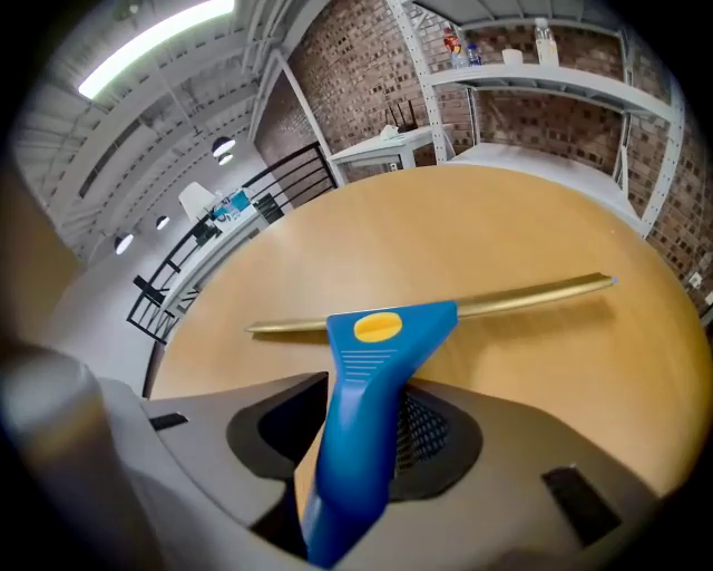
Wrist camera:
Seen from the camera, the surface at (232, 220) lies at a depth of 862 mm.
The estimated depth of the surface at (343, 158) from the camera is 1101 mm.
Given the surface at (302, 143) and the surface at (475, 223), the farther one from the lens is the surface at (302, 143).
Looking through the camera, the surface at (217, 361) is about 194 mm away.
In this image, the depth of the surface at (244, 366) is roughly 173 mm.
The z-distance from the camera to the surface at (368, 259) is 214 mm.
